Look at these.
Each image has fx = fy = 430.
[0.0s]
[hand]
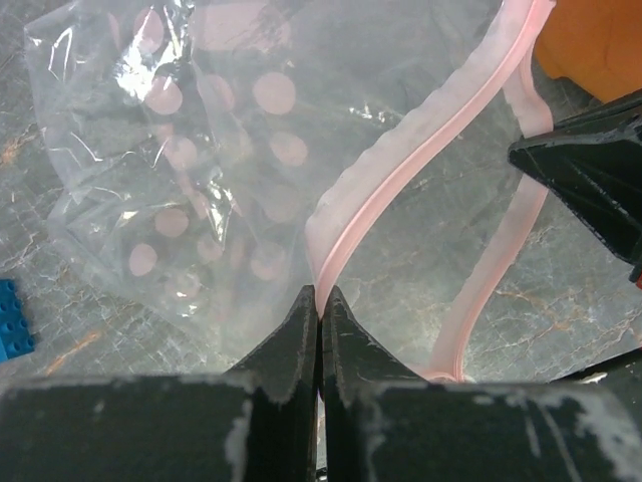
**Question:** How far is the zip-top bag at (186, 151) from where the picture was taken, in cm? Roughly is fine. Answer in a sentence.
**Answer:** The zip-top bag at (186, 151) is at a depth of 33 cm.

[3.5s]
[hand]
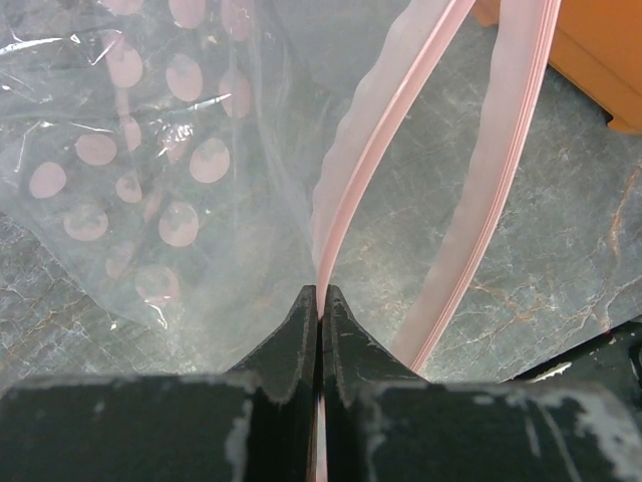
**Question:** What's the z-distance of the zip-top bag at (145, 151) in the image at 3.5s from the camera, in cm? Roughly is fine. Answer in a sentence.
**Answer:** The zip-top bag at (145, 151) in the image at 3.5s is at a depth of 32 cm.

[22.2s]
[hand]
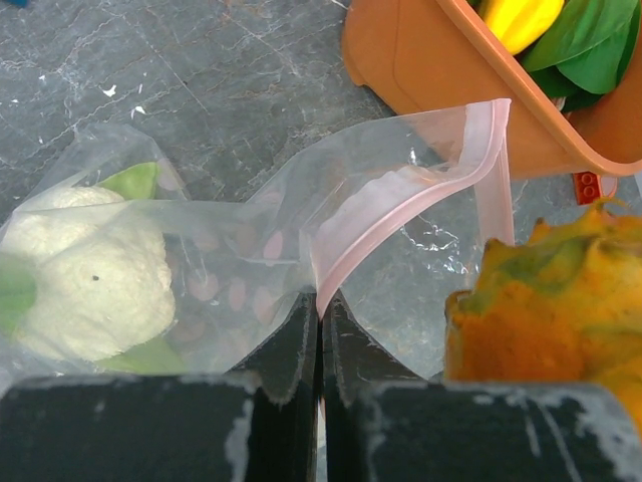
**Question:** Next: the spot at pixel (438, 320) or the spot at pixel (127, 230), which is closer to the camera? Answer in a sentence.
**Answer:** In the depth comparison of the spot at pixel (438, 320) and the spot at pixel (127, 230), the closer one is the spot at pixel (127, 230).

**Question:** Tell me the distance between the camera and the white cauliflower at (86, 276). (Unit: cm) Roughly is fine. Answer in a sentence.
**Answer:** The range from the camera to the white cauliflower at (86, 276) is 30 cm.

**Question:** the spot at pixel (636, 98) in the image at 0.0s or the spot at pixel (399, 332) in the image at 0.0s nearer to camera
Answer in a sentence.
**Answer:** Of the spot at pixel (636, 98) in the image at 0.0s and the spot at pixel (399, 332) in the image at 0.0s, the camera is closer to the spot at pixel (636, 98) in the image at 0.0s.

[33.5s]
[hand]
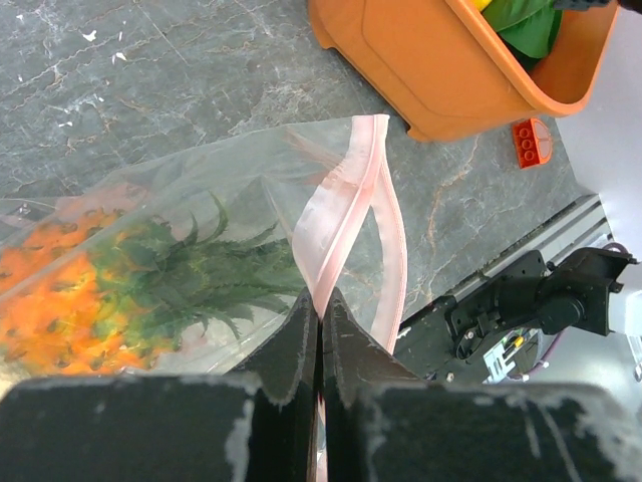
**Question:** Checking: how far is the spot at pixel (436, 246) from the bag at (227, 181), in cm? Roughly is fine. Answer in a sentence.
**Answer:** The segment joining the spot at pixel (436, 246) and the bag at (227, 181) has a length of 26 cm.

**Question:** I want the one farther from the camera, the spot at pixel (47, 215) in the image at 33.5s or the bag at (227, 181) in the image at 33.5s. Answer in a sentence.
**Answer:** Looking at the spot at pixel (47, 215) in the image at 33.5s and the bag at (227, 181) in the image at 33.5s, the one further back is the bag at (227, 181) in the image at 33.5s.

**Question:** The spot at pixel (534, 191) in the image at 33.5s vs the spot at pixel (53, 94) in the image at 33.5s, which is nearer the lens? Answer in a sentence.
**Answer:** Measured from the camera, the closer of the spot at pixel (534, 191) in the image at 33.5s and the spot at pixel (53, 94) in the image at 33.5s is the spot at pixel (53, 94) in the image at 33.5s.

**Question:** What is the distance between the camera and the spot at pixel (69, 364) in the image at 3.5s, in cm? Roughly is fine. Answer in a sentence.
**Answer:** Seen from the camera, the spot at pixel (69, 364) in the image at 3.5s lies at a depth of 31 cm.

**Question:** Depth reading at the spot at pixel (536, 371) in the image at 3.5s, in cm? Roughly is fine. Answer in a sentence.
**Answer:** Looking through the camera, the spot at pixel (536, 371) in the image at 3.5s is about 35 cm away.

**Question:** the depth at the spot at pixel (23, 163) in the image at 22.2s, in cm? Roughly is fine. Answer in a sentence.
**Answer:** The spot at pixel (23, 163) in the image at 22.2s appears at a camera distance of 32 cm.

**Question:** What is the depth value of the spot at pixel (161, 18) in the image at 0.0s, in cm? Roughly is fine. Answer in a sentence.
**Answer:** The distance between the camera and the spot at pixel (161, 18) in the image at 0.0s comes out to 34 cm.

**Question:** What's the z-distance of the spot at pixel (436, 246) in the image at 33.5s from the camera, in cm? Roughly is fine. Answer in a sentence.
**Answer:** Relative to the camera, the spot at pixel (436, 246) in the image at 33.5s sits at a depth of 51 cm.

